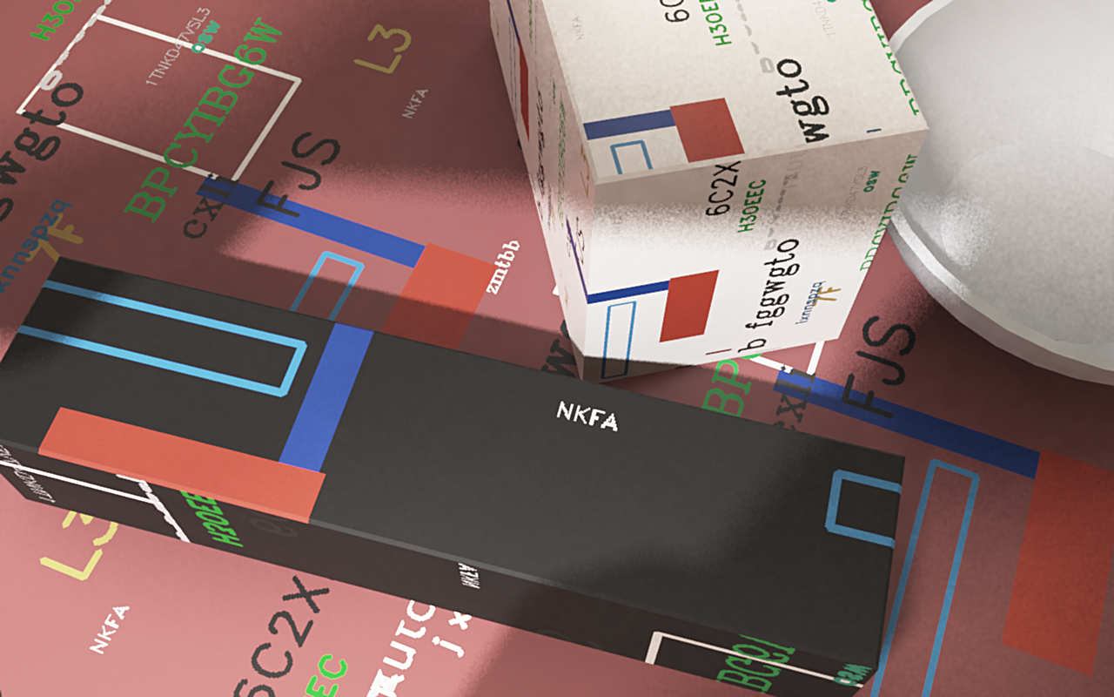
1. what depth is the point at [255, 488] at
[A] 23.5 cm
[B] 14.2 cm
A
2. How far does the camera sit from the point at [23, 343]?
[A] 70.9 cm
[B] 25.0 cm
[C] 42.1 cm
B
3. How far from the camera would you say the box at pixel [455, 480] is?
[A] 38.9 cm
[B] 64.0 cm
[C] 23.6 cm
C
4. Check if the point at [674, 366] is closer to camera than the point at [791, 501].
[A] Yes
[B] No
B
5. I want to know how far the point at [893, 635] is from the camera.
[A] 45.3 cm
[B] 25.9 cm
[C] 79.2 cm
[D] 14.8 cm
B
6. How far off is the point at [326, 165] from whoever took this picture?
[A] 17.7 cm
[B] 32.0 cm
B
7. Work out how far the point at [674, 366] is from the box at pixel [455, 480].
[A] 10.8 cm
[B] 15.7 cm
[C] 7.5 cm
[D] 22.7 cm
C
